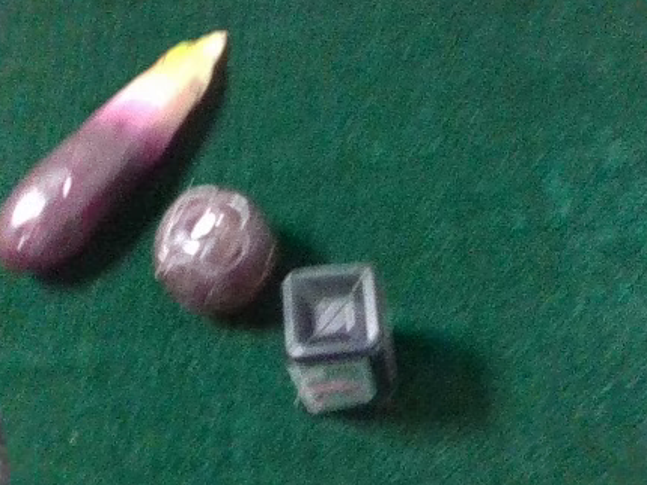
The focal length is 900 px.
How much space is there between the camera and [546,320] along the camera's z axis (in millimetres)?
433

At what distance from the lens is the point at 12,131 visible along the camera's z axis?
0.53 meters

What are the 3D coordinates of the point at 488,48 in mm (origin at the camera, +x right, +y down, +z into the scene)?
(91, -107, 504)

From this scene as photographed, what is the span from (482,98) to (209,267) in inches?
7.09

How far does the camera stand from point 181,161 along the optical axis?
0.50m

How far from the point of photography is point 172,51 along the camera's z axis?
507 millimetres

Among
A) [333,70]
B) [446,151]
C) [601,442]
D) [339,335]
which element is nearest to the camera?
[339,335]

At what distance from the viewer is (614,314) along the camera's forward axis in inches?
16.92

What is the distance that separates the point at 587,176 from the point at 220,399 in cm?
21.5

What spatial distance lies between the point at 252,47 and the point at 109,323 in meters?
0.18

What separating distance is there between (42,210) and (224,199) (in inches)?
3.80

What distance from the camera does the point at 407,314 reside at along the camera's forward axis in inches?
17.51

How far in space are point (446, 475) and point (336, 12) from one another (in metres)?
0.27

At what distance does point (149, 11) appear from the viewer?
550mm

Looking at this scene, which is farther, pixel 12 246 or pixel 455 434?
pixel 12 246

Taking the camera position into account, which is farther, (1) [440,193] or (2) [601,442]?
(1) [440,193]

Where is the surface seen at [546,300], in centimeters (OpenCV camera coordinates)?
(10.7, 2.8, 43.7)

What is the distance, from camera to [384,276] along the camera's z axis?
45.5 centimetres

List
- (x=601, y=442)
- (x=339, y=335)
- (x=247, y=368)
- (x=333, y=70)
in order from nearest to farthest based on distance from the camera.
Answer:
(x=339, y=335), (x=601, y=442), (x=247, y=368), (x=333, y=70)

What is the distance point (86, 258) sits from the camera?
0.48 metres

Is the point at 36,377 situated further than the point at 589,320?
Yes

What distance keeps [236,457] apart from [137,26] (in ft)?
0.89

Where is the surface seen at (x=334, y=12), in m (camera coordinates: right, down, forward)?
(0.007, -0.134, 0.530)
